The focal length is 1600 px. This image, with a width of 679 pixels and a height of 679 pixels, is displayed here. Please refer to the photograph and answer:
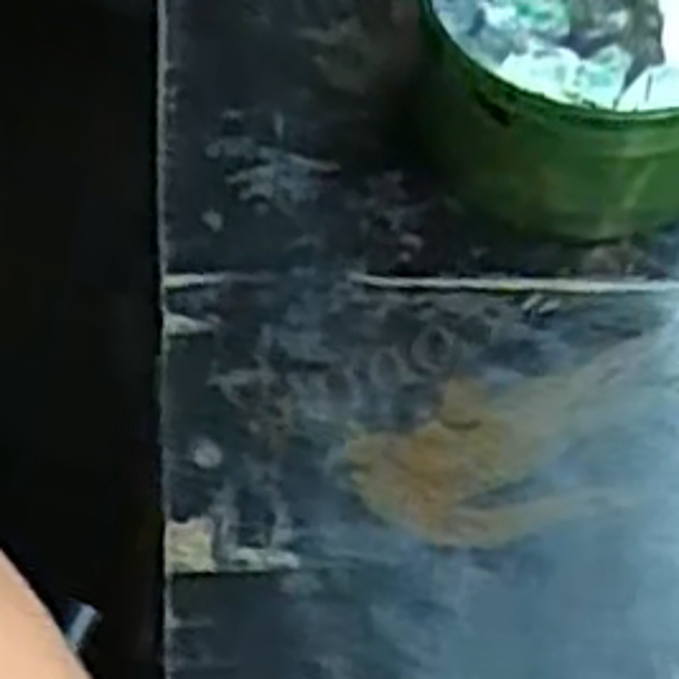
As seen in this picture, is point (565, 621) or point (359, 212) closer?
point (565, 621)

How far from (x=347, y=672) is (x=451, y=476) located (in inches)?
2.67

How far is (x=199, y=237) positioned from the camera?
0.485m

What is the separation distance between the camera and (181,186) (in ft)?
1.642

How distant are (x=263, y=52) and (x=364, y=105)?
5.4cm

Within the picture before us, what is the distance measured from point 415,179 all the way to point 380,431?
9.6 cm

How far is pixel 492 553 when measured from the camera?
0.418 metres

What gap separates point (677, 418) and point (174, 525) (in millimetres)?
143

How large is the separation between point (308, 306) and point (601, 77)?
0.344 ft

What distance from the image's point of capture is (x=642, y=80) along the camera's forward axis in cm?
45.0

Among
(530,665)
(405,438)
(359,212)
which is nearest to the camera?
(530,665)

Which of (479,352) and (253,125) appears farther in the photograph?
(253,125)

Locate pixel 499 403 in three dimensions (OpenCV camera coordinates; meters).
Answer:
(0.045, 0.018, 0.453)

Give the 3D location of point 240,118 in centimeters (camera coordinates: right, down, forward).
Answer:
(-3.2, -7.1, 52.2)

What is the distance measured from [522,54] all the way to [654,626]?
16.5cm

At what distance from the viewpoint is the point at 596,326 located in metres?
0.472

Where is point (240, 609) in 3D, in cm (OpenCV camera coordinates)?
(-2.5, 6.9, 40.3)

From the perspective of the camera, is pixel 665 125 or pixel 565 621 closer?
pixel 565 621

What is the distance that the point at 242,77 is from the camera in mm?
543

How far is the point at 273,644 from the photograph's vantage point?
0.396m

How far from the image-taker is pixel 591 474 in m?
0.435

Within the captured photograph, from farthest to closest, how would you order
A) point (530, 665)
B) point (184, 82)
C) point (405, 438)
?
point (184, 82) → point (405, 438) → point (530, 665)

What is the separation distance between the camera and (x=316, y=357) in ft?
1.510
